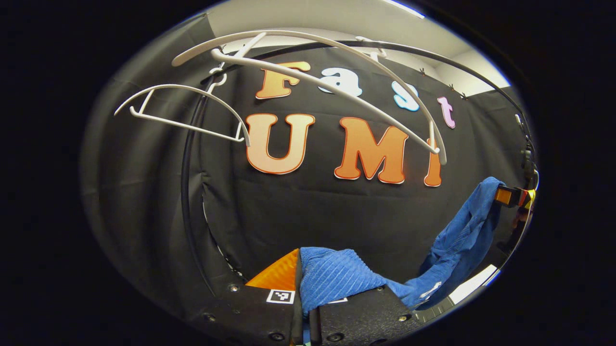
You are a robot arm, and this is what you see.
the point at 391,203 distance from lens:
650mm.
dist the point at 402,243 to the point at 343,120:
774mm.
the point at 356,169 distance from lens:
636mm.
